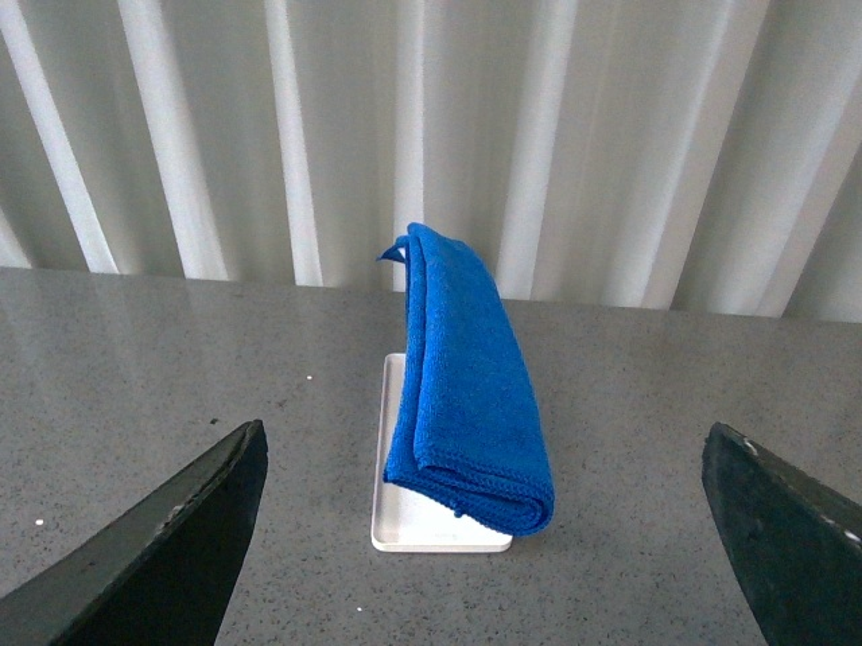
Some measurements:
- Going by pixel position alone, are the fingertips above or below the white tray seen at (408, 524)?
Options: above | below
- above
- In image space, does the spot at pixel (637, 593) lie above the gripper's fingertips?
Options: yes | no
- no
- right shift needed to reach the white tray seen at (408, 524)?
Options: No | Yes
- No
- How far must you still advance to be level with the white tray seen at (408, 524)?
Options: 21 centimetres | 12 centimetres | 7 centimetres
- 21 centimetres
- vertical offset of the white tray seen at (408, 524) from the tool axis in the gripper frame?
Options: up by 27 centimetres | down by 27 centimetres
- down by 27 centimetres
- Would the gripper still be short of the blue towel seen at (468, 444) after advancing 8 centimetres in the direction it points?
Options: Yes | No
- Yes
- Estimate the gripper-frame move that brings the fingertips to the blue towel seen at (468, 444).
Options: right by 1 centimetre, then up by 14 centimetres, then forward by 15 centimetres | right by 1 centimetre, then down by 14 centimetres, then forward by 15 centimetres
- right by 1 centimetre, then down by 14 centimetres, then forward by 15 centimetres
